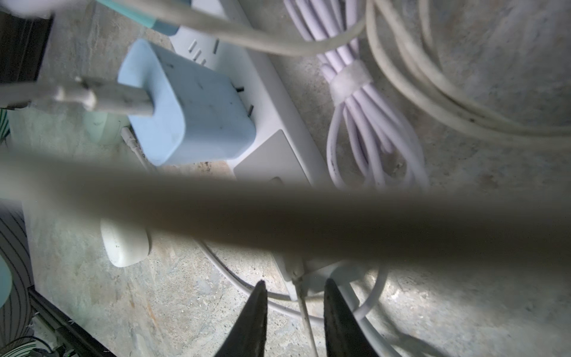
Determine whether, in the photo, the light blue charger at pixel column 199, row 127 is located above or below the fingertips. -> above
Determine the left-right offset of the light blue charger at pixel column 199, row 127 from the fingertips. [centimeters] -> 4 to the left
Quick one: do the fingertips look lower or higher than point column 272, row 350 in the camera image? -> higher
